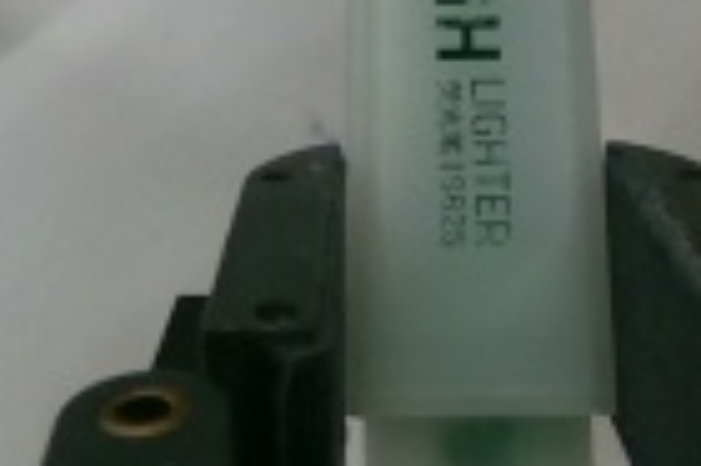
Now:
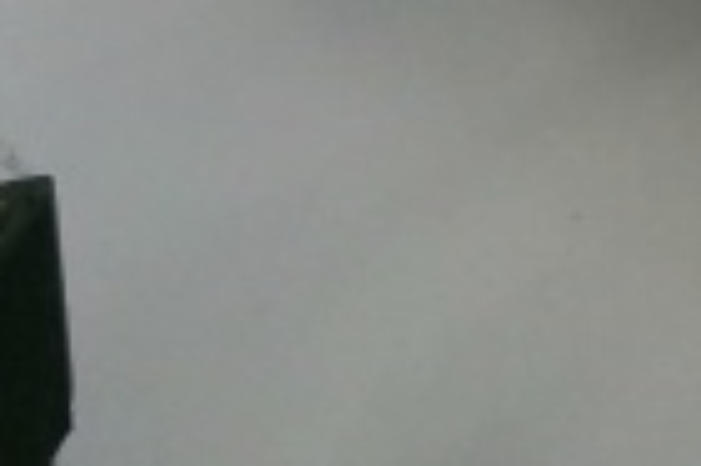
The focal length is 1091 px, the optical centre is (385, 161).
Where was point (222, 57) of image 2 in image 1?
out of view
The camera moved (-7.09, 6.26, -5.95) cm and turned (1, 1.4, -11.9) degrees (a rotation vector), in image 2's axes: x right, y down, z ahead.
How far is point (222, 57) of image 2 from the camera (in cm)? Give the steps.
Match in image 1: out of view, so can't triangulate
Depth ≈ 23.9 cm
